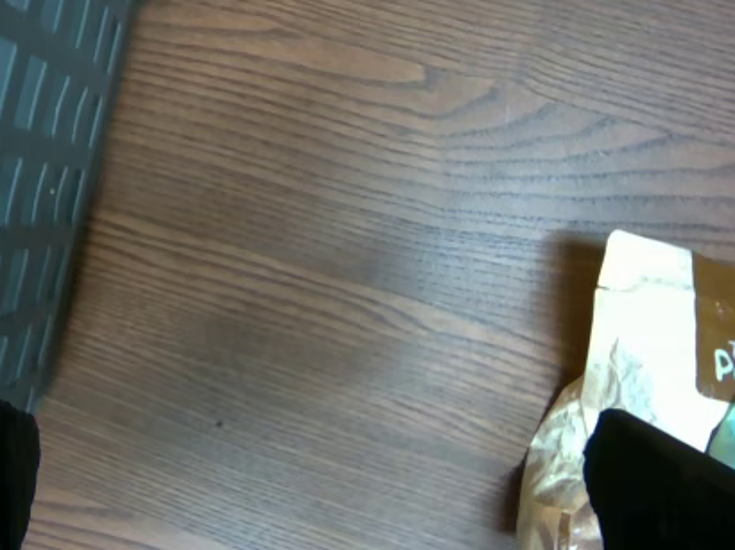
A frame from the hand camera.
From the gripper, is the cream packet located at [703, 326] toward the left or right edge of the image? Right.
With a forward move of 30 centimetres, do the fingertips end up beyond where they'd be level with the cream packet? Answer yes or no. Yes.
